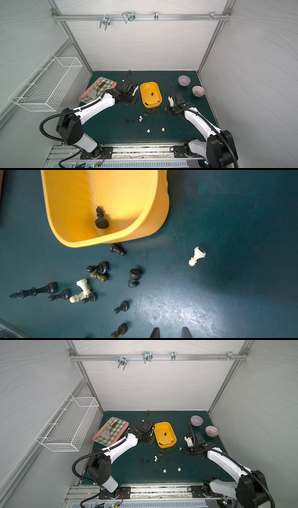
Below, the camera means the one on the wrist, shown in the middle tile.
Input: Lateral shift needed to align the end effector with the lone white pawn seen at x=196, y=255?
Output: Right: 4 centimetres
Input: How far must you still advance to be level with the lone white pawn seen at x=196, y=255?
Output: About 8 centimetres
